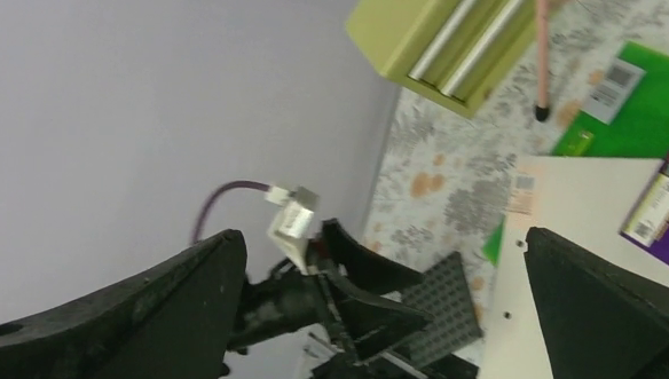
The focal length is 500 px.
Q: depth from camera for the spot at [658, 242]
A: Maybe 17.2in.
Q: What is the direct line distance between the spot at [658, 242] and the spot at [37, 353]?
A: Approximately 19.9in.
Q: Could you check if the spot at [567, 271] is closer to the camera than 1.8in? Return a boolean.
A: false
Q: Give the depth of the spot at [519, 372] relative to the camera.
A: It's 21.4in away.
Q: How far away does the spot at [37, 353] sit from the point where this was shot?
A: 2.7in.
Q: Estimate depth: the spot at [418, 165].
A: It's roughly 32.6in from the lens.
